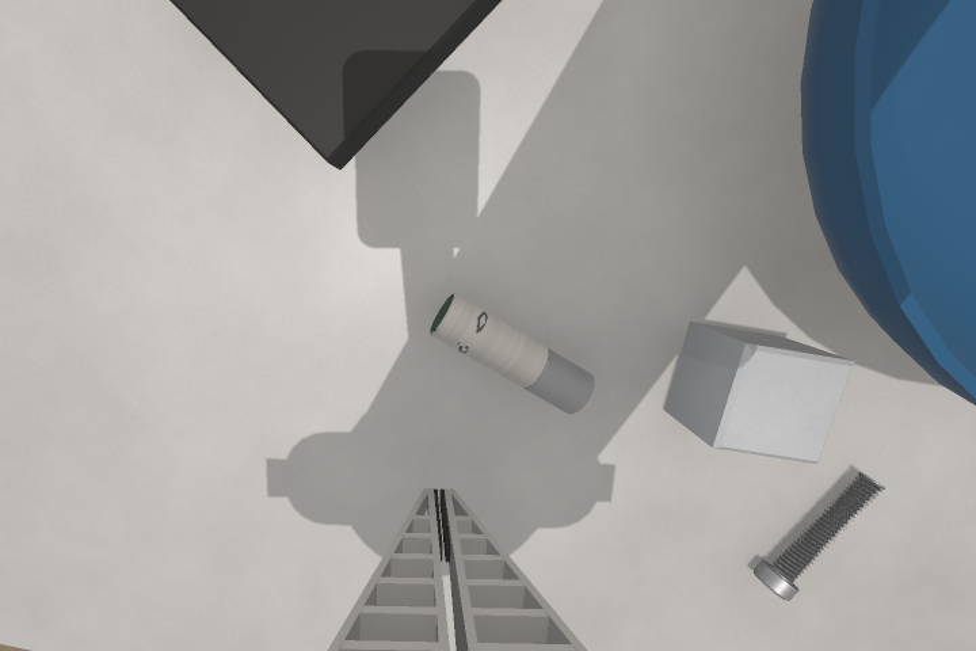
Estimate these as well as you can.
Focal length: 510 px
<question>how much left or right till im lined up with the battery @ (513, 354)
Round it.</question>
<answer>It's 2cm to the right.</answer>
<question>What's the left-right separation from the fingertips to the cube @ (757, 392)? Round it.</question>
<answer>Estimate: 8cm to the right.</answer>
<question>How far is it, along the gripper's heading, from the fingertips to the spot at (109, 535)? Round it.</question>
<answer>1cm ahead.</answer>
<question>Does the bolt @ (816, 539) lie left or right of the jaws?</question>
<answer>My answer: right.</answer>
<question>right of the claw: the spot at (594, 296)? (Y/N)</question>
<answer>Y</answer>
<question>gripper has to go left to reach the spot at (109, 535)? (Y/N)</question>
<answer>Y</answer>
